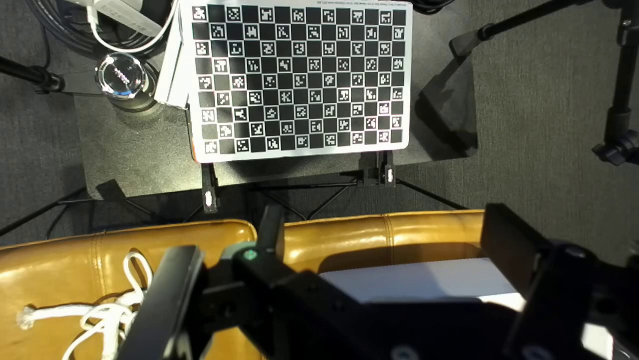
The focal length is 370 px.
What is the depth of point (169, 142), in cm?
51.5
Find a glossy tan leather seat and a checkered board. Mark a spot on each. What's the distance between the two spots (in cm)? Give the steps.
Glossy tan leather seat: at (58, 271), depth ≈ 50.3 cm
Checkered board: at (300, 79), depth ≈ 47.9 cm
Difference across the image ≈ 42.1 cm
Depth difference = 50.3 − 47.9 = 2.4 cm
Distance = √(difference across the image² + depth difference²) = √(42.1² + 2.4²) = 42.2 cm
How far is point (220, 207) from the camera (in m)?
1.274
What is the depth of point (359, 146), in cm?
52.3
